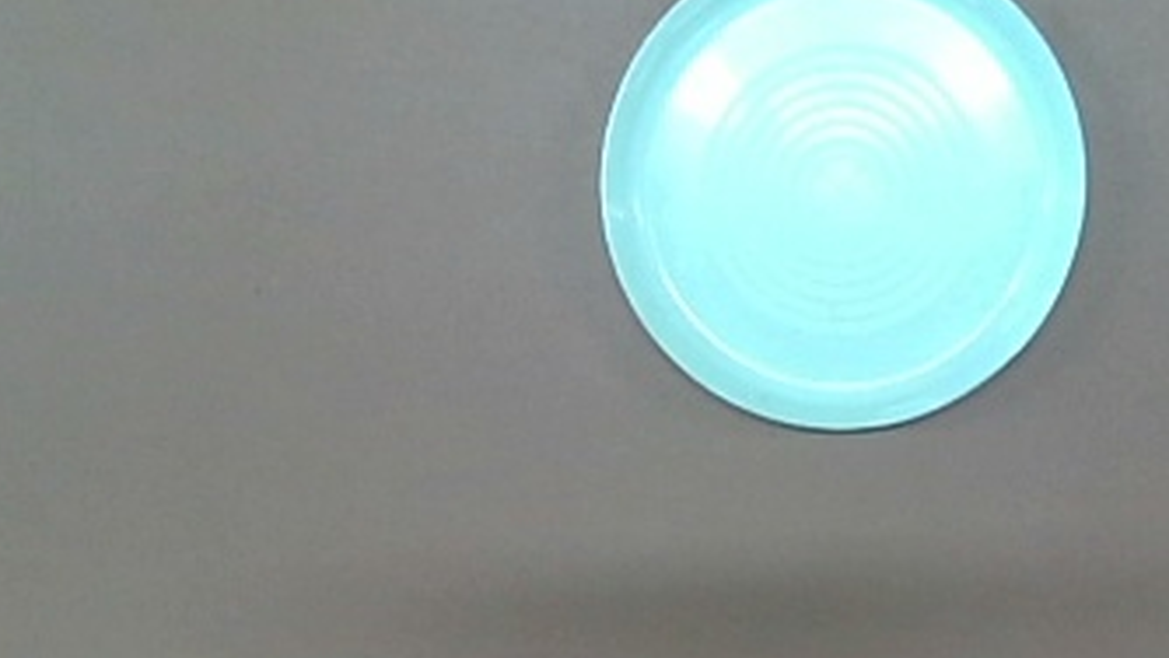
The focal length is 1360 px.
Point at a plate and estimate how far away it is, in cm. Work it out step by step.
Location: (841, 141)
Opposite edges: (603, 182), (1083, 182)
Size in the image = 1083 - 603 = 480 px
Real size ≈ 18.5 cm
Depth = focal length × real size / size in the image = 1360 × 18.5 / 480 = 52.4 cm
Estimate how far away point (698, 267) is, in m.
0.535
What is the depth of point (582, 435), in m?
0.555
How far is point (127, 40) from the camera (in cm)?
53.6
